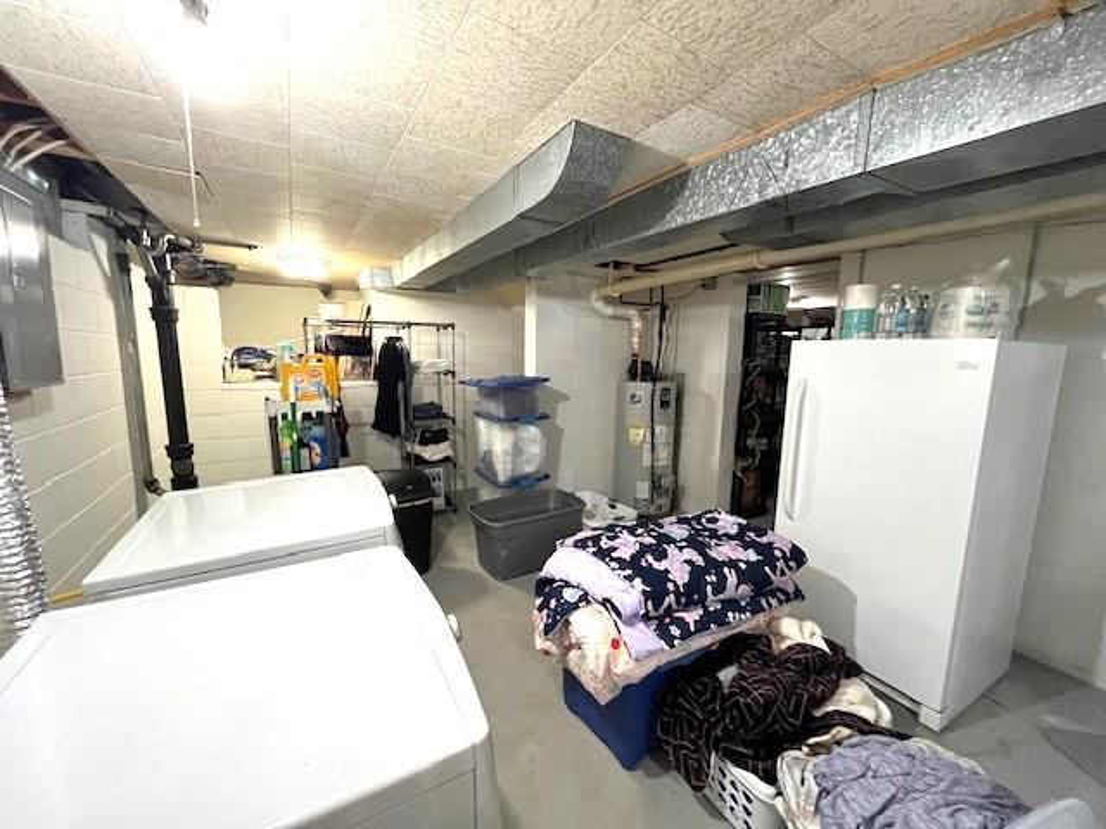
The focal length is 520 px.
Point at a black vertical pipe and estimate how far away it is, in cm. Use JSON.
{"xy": [170, 372], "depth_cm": 224.9}
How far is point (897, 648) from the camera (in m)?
1.80
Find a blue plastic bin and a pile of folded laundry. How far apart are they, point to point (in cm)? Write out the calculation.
Blue plastic bin: at (622, 714), depth ≈ 160.3 cm
Pile of folded laundry: at (659, 593), depth ≈ 151.8 cm
Difference in the image plane ≈ 41.6 cm
Depth difference = 160.3 − 151.8 = 8.5 cm
Distance = √(difference in the image plane² + depth difference²) = √(41.6² + 8.5²) = 42.5 cm
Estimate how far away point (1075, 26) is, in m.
1.12
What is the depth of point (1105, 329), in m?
1.85
